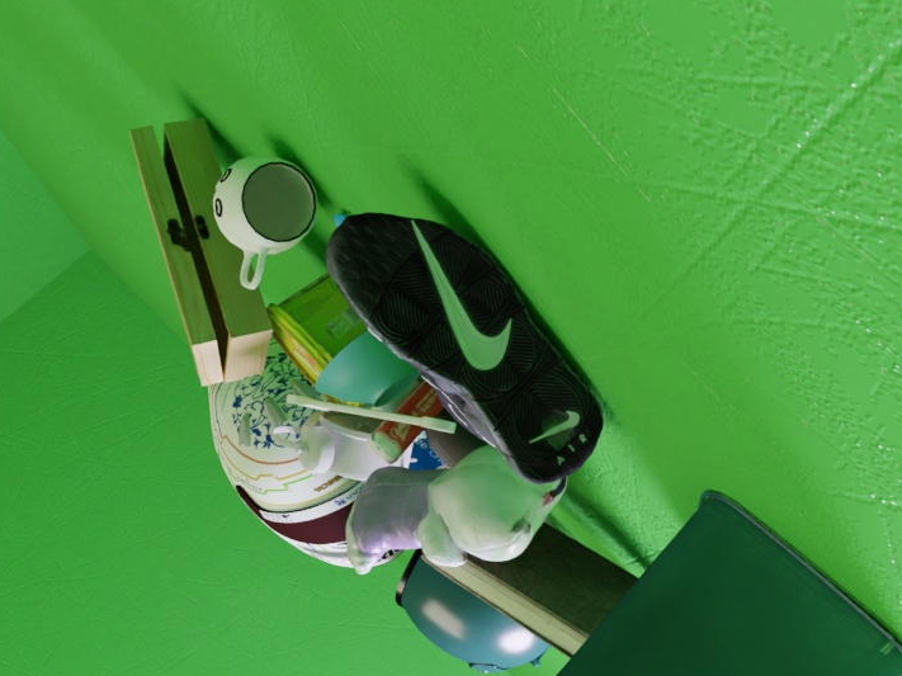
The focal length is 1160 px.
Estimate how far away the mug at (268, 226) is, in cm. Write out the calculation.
Opposite edges: (251, 157), (251, 291)
Real size across the line of sight ~ 12.3 cm
Size in the image = 291 - 157 = 134 px
Distance = focal length * real size / size in the image = 1160 * 12.3 / 134 = 106.5 cm
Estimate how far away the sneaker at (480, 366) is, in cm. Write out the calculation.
Opposite edges: (350, 215), (588, 460)
Real size across the line of sight ~ 26.3 cm
Size in the image = sqrt((588 - 350)**2 + (460 - 215)**2) = 342 px
Distance = focal length * real size / size in the image = 1160 * 26.3 / 342 = 89.2 cm
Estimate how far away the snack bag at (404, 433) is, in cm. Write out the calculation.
Opposite edges: (423, 379), (400, 465)
Real size across the line of sight ~ 8.7 cm
Size in the image = sqrt((423 - 400)**2 + (465 - 379)**2) = 89 px
Distance = focal length * real size / size in the image = 1160 * 8.7 / 89 = 113.4 cm
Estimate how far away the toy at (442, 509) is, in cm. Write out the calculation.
Opposite edges: (350, 513), (562, 494)
Real size across the line of sight ~ 19.9 cm
Size in the image = sqrt((562 - 350)**2 + (513 - 494)**2) = 213 px
Distance = focal length * real size / size in the image = 1160 * 19.9 / 213 = 108.4 cm
